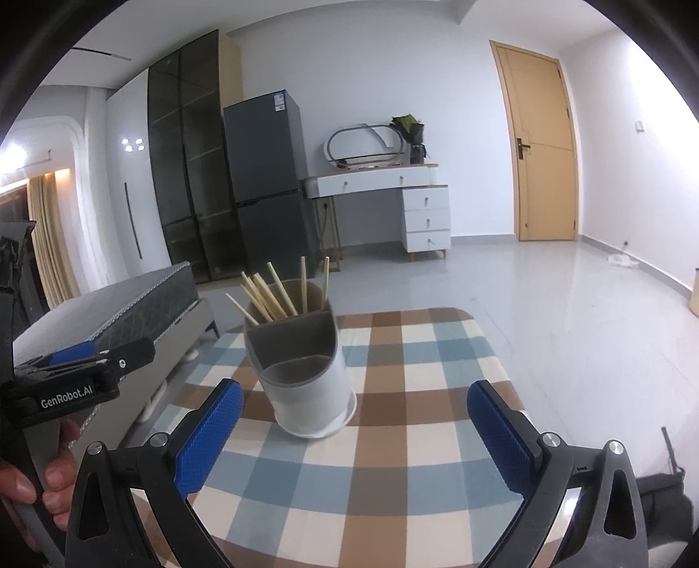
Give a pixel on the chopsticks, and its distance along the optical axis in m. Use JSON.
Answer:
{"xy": [271, 293], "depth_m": 0.327}

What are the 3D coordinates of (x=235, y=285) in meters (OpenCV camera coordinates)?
(-0.978, -0.149, 2.027)

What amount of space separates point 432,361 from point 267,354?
10.42 inches

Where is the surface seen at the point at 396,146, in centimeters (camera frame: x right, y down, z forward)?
(32.8, -129.9, 194.7)

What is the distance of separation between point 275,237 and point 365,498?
1803 mm

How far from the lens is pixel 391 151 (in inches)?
77.39

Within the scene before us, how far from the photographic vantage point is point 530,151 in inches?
74.57

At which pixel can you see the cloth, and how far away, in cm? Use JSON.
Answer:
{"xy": [419, 441], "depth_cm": 29.2}

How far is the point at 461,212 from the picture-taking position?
7.285 feet

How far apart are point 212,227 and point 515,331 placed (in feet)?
6.983

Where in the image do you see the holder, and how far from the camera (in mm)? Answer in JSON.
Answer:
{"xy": [306, 384], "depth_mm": 268}

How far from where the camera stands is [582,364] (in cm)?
74.4

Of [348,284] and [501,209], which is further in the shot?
[501,209]

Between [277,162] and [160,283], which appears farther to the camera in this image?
[277,162]

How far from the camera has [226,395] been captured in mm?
93

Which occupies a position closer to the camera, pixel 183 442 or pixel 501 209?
pixel 183 442

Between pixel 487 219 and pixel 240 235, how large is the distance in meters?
2.165

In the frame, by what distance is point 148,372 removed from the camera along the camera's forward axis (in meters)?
0.725

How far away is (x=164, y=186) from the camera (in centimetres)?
167.8

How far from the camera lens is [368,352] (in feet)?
1.563
